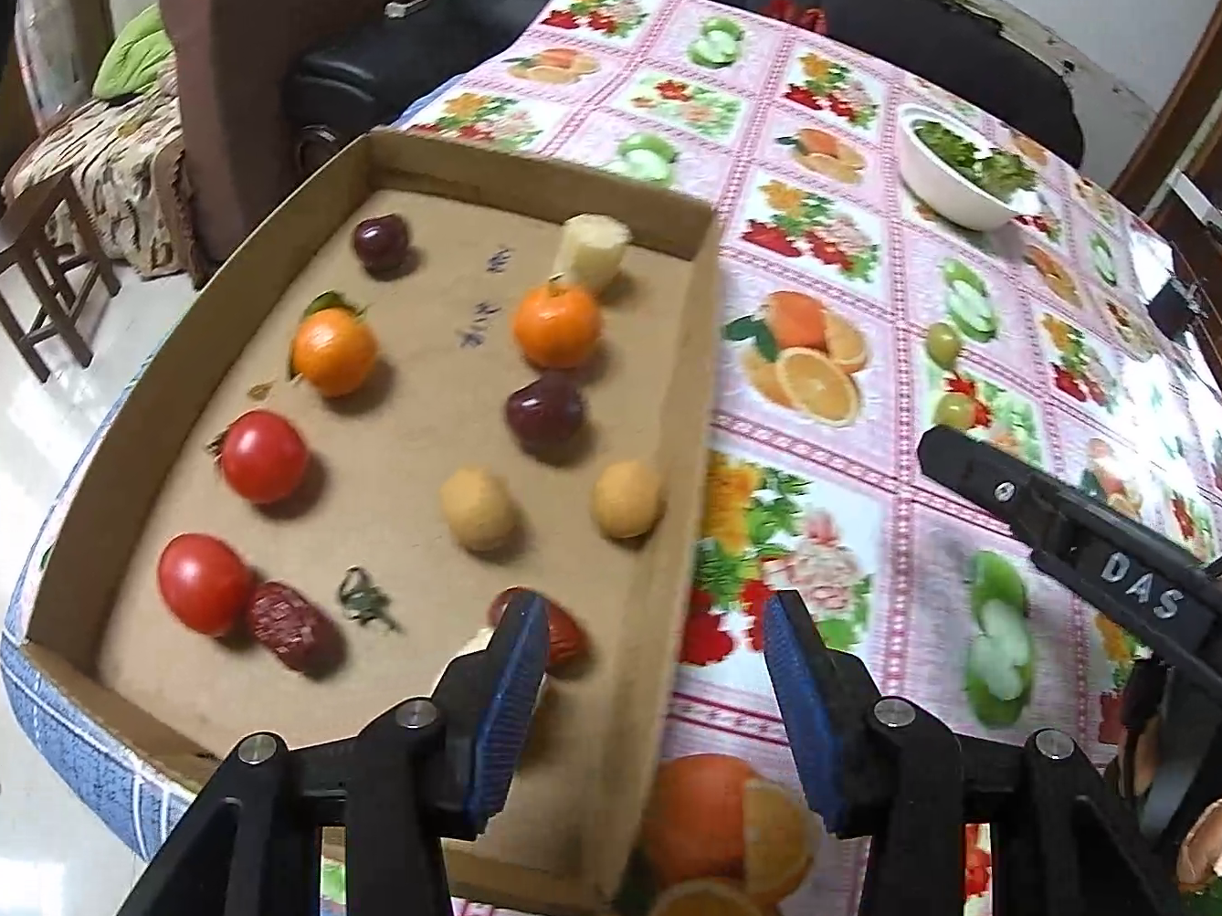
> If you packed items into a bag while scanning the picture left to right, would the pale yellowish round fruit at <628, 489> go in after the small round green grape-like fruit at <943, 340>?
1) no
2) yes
1)
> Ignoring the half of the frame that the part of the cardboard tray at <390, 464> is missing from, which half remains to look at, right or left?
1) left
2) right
1)
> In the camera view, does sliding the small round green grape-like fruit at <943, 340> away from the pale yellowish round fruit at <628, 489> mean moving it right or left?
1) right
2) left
1)
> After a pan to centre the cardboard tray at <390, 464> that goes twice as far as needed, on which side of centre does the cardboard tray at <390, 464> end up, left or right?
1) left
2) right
2)
